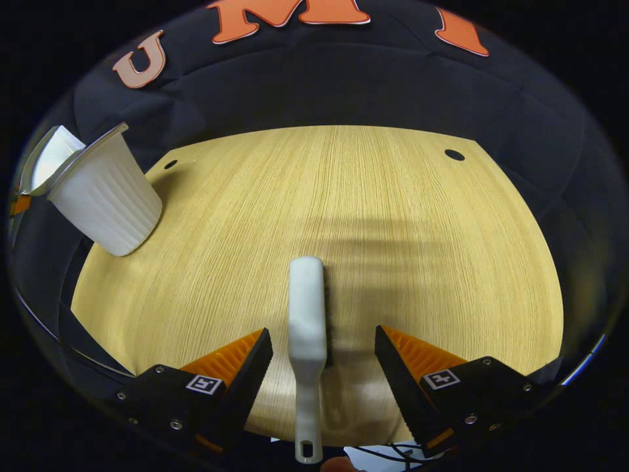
deeper of the broom @ (x=306, y=328) and the table @ (x=419, y=216): table
the spot at pixel (x=488, y=229) range from camera (cm): 28.3
farther-by the spot at pixel (x=343, y=391) vs the spot at pixel (x=190, y=378) (cm): 11.3
distance camera to the spot at pixel (x=392, y=372) (cm): 9.8
the spot at pixel (x=164, y=223) camera distance (cm): 36.9
depth offset the spot at pixel (x=235, y=106) relative to the spot at pixel (x=283, y=335) (cm): 24.7
